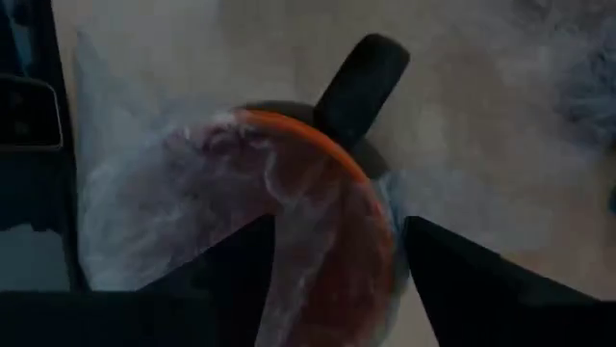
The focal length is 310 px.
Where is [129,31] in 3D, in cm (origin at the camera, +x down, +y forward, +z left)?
(-9.6, 20.7, 12.0)

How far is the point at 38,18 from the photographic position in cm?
21.3

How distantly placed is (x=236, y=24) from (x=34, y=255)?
0.223 metres

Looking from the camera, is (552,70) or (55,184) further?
(55,184)

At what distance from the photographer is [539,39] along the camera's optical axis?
17.6cm

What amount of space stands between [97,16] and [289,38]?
5.27 inches

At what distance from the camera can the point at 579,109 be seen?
170 mm

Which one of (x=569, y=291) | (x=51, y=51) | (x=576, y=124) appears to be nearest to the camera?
(x=569, y=291)

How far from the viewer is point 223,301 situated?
0.056 metres

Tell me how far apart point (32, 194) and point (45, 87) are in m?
0.080

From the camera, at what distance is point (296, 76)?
0.195 metres

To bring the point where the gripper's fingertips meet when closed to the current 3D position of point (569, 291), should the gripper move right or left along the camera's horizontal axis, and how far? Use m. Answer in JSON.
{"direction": "right", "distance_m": 0.040}

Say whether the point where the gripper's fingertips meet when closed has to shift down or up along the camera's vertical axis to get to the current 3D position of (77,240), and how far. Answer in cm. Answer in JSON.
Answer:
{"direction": "down", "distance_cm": 2.9}

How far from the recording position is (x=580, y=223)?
0.181 meters

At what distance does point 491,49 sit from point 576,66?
44mm

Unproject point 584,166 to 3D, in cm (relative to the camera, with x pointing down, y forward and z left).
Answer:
(-0.5, 17.9, -16.0)

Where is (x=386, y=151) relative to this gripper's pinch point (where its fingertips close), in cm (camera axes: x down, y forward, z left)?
(-3.3, 8.3, -3.7)

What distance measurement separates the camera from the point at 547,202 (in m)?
0.183

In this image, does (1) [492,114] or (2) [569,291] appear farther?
(1) [492,114]

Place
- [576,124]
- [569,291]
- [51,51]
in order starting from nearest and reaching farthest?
[569,291] → [576,124] → [51,51]

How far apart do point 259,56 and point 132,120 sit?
0.322ft

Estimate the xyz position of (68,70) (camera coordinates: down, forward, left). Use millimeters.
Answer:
(-72, 215, 167)

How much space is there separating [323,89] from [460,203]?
109 mm

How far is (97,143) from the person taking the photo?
216 mm

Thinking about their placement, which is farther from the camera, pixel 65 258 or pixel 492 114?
pixel 65 258

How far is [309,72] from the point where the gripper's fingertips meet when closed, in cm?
11.9

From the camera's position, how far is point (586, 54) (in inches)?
6.51
